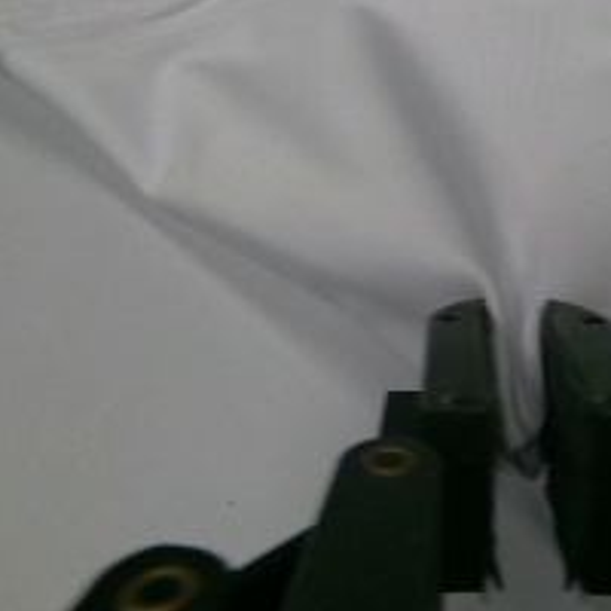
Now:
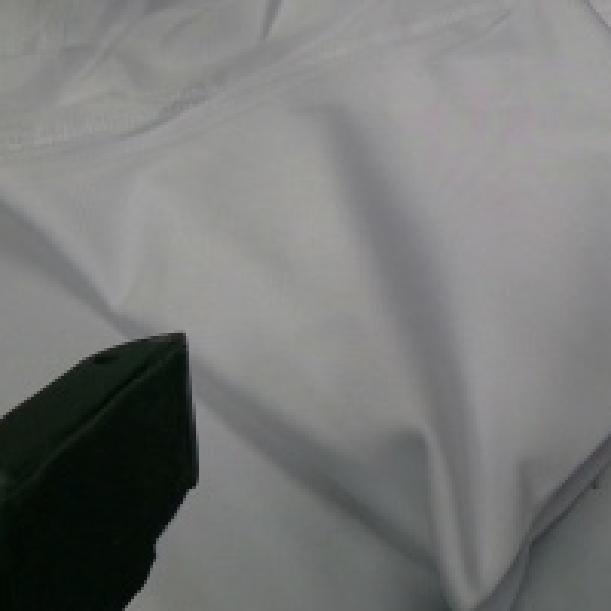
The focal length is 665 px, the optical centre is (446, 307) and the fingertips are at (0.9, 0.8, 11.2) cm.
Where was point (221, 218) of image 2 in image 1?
[256, 108]
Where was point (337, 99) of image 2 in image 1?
out of view
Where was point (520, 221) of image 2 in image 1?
[562, 122]
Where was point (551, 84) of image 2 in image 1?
out of view
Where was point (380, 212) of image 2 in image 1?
[421, 107]
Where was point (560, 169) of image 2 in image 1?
[604, 71]
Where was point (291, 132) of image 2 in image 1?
[327, 21]
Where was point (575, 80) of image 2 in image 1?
out of view
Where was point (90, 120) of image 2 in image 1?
[113, 1]
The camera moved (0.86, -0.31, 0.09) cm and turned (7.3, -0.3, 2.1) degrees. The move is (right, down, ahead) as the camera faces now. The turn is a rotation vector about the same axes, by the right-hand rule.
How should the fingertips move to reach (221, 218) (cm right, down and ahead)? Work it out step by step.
Match in image 1: (256, 108)
Lens distortion: small
Corrected for the turn = (256, 108) rotated by (-7.3, 0.3, -2.1) degrees = (260, 204)
Parallax in x = 260 − 221 = 39 px
Pixels from centre = 260 − 446 = -186 px
Depth = (focal length × move right − pixels from centre × move ahead) ÷ parallax = (665 × 0.86 − (-186) × 0.09) ÷ 39 = (571.9 − (-16.74)) ÷ 39 = 588.64 ÷ 39 = 15.1 cm
Right of the camera = (x − centre x) × depth ÷ focal length = (221 − 446) × 15.1 ÷ 665 = -5.1 cm
Down from the camera = (y − centre y) × depth ÷ focal length = (218 − 307) × 15.1 ÷ 665 = -2.0 cm
From the fingertips = (right, down, depth) − fingertips = (-5.1, -2.0, 15.1) − (0.9, 0.8, 11.2) = (-6.0, -2.8, 3.9) cm
Between the fingers? no
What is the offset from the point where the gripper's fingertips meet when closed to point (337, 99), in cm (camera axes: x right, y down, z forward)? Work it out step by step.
Match in image 1: out of view, so can't triangulate
Depth by eye ≈ 18.0 cm
Right of the camera = (x − centre x) × depth ÷ focal length = (337 − 446) × 18.0 ÷ 665 = -3.0 cm
Down from the camera = (y − centre y) × depth ÷ focal length = (99 − 307) × 18.0 ÷ 665 = -5.6 cm
From the fingertips = (right, down, depth) − fingertips = (-3.0, -5.6, 18.0) − (0.9, 0.8, 11.2) = (-3.9, -6.4, 6.8) cm
Between the fingers? no
